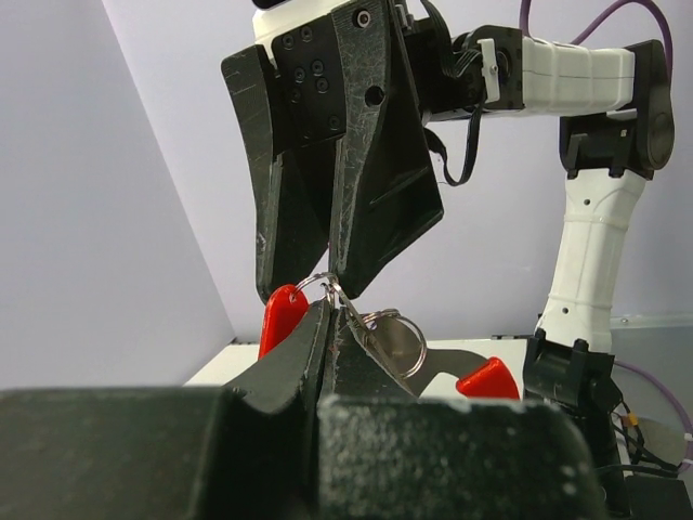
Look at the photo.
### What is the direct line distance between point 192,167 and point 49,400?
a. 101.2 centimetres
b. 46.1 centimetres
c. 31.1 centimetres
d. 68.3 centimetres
a.

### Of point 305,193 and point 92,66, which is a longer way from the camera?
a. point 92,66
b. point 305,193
a.

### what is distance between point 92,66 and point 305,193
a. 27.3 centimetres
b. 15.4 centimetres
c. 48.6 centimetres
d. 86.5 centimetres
d.

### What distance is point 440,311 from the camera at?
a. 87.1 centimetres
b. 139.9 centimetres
a.

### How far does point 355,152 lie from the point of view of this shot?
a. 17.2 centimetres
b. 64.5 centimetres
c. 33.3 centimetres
a.

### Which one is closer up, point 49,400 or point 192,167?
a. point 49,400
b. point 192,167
a.

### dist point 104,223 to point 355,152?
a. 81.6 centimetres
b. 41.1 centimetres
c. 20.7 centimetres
a.

